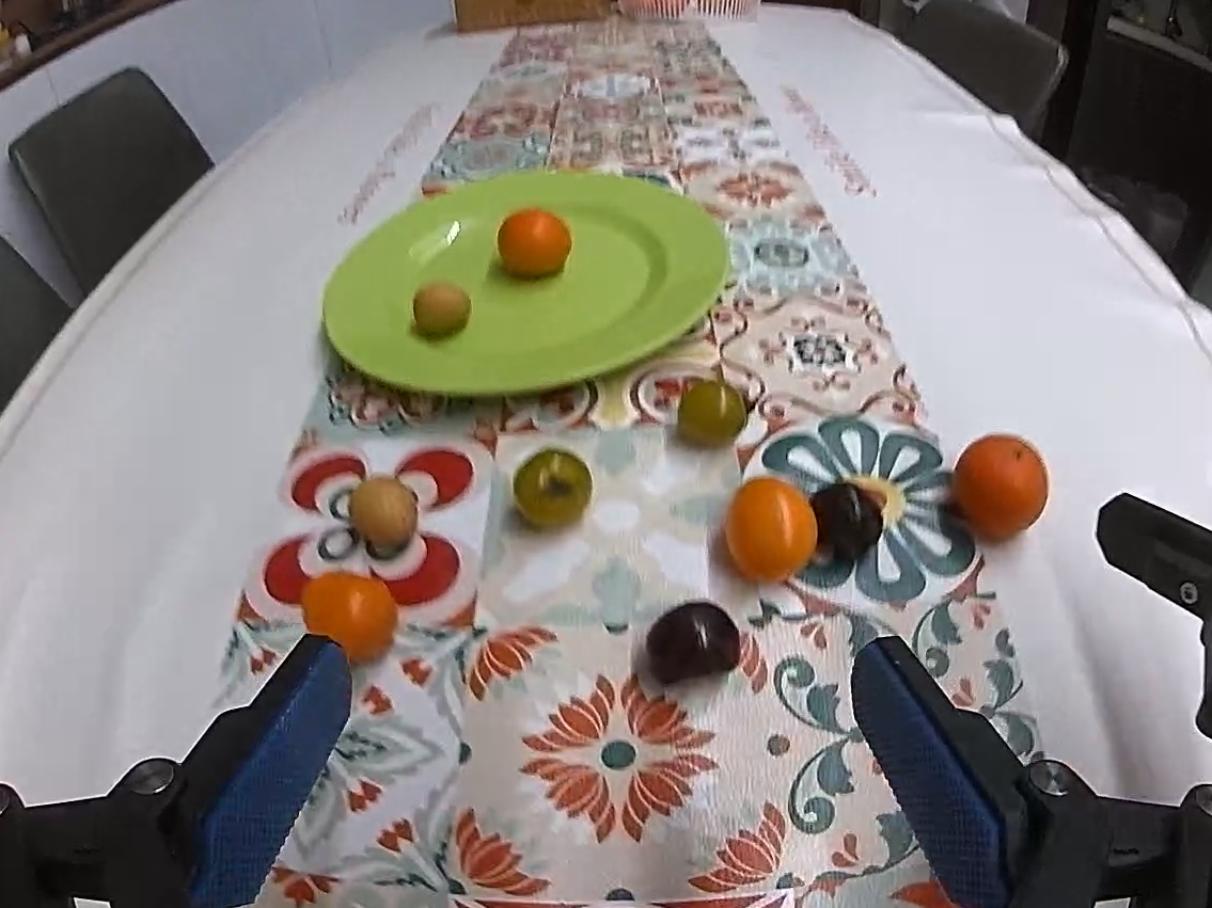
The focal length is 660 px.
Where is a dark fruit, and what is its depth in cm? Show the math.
Pixel: (694, 642)
Edge pixels: (645, 650), (738, 632)
Size in pixels = sqrt((738 - 645)**2 + (650 - 632)**2) = 95 px
Actual size ~ 2.8 cm
Depth = focal length * actual size / size in pixels = 660 * 2.8 / 95 = 19.5 cm
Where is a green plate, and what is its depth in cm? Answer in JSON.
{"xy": [647, 267], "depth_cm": 34.5}
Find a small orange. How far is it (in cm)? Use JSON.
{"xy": [996, 479], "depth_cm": 21.0}
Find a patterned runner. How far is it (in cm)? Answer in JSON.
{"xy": [557, 889], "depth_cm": 15.8}
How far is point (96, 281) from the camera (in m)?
0.771
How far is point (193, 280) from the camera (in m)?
0.412
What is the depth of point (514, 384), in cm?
26.7
